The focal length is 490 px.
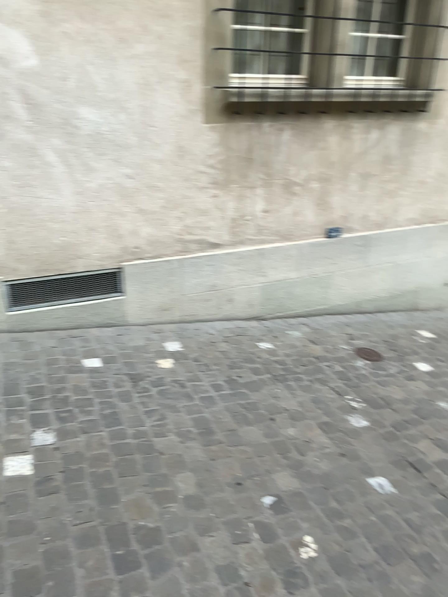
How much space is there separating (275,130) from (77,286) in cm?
158

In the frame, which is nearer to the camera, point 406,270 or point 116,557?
point 116,557

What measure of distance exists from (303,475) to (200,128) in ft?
6.53

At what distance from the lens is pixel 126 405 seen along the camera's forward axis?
2.44 metres

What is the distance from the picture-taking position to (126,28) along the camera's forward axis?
2592 millimetres

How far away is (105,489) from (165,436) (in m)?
0.42

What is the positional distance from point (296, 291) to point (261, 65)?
5.06 feet

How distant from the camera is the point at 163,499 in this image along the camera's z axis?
1936mm

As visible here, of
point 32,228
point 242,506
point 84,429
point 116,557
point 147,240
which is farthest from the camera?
point 147,240

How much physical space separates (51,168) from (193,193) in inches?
33.0

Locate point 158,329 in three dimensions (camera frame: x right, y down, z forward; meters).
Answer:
(-0.42, 0.24, 3.24)

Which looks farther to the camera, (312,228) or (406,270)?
(406,270)

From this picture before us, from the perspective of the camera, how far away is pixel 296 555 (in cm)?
179

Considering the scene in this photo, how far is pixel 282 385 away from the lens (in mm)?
2842

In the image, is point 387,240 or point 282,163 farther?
point 387,240

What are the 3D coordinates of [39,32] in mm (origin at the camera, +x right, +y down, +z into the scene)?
(-896, -1268, 2414)

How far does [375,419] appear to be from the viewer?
8.72 ft

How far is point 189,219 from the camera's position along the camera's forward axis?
3104mm

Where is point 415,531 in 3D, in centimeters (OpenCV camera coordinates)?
(78, 97, 199)

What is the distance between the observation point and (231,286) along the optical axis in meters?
3.42

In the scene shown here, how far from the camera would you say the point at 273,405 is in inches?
104

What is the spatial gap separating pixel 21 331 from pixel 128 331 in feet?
2.07

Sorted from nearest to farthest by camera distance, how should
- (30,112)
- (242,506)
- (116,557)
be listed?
(116,557), (242,506), (30,112)
